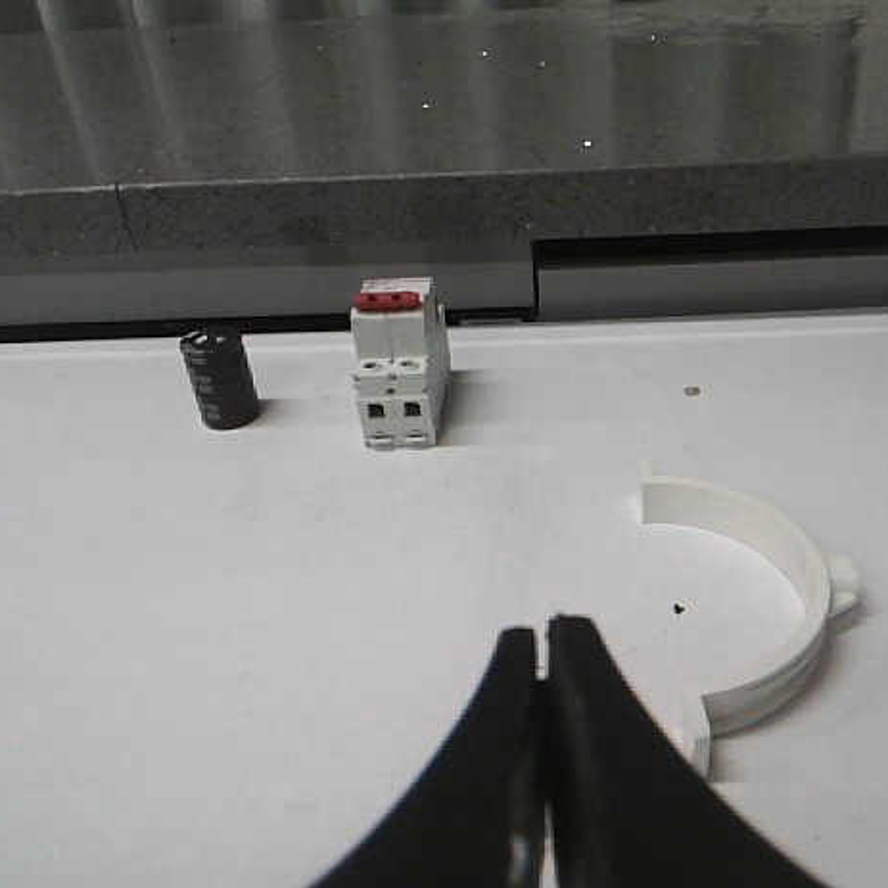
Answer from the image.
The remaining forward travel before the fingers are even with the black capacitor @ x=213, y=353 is 13.9 in.
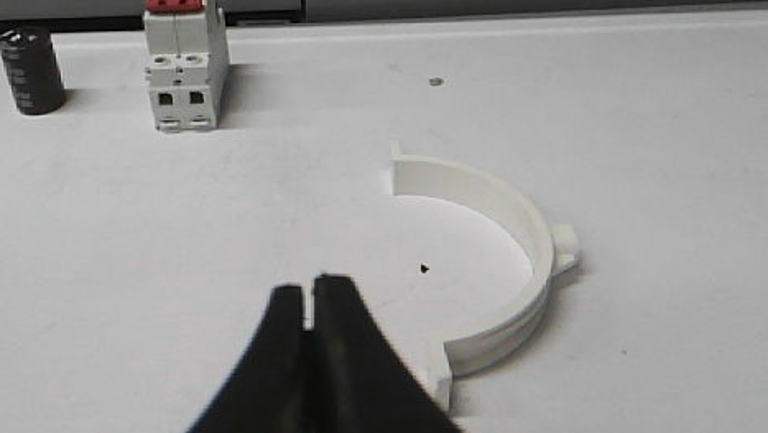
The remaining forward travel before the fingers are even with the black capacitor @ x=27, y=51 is 13.9 in.
